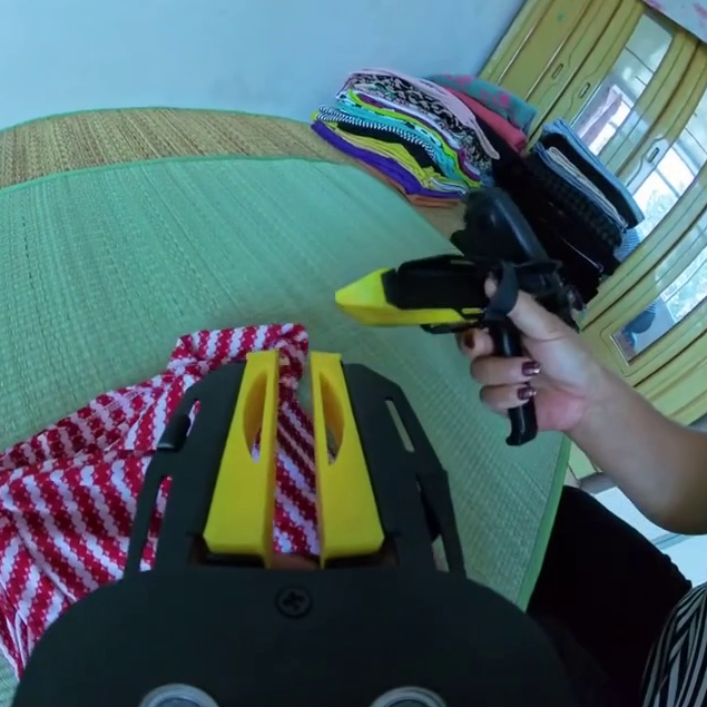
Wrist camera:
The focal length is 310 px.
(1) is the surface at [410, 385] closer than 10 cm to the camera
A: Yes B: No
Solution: B
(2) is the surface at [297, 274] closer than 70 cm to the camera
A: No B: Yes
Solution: B
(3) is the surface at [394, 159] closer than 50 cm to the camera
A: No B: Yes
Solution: A
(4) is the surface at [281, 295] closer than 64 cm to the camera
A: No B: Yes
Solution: B
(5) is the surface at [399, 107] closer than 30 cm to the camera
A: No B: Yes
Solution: A
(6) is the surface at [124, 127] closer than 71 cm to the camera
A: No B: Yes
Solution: B
